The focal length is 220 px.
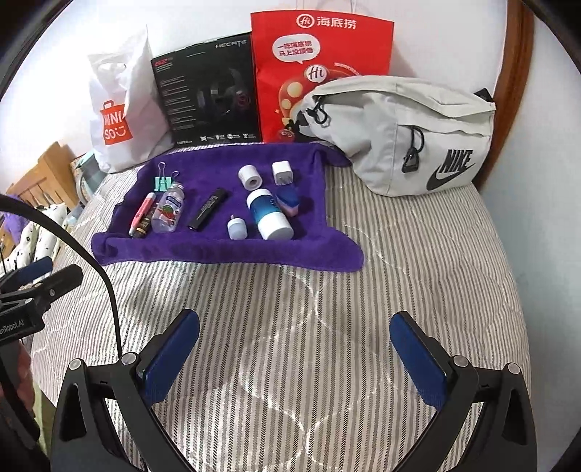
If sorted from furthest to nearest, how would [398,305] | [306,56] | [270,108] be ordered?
[270,108], [306,56], [398,305]

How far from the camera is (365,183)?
0.335 metres

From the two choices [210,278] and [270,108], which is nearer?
[210,278]

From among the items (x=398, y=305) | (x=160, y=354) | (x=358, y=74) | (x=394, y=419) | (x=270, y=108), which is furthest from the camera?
(x=270, y=108)

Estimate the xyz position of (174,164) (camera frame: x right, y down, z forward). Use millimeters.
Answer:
(-233, -160, 365)

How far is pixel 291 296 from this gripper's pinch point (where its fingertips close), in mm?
117

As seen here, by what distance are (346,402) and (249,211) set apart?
26.9 centimetres

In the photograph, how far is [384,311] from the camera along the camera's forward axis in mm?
230

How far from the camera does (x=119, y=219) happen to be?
27.9cm

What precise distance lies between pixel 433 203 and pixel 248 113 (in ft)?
1.238

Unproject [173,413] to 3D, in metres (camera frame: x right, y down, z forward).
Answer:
(-0.132, 0.179, 0.164)

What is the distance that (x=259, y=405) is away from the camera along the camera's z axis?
0.177 metres

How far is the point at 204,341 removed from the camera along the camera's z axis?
0.214m

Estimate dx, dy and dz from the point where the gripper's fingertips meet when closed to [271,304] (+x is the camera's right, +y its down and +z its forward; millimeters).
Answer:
(-28, 27, 110)

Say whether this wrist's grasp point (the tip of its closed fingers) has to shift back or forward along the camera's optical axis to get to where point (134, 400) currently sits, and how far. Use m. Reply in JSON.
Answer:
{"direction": "back", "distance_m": 0.086}

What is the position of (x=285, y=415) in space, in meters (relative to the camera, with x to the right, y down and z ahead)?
(-0.010, 0.163, 0.172)

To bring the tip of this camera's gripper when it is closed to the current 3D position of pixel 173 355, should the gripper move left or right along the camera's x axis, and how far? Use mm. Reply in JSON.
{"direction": "left", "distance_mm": 53}

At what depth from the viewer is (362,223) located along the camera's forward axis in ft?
0.989

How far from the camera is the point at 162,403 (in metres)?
0.169

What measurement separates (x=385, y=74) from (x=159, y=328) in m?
0.505

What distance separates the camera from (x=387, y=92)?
0.679ft

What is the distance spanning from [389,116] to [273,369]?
0.319 metres

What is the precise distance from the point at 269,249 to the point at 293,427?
0.191 metres

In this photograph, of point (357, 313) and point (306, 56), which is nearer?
point (357, 313)

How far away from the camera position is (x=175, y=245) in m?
0.244

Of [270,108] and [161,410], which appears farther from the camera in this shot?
[270,108]

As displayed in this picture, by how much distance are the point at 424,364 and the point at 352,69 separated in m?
0.393
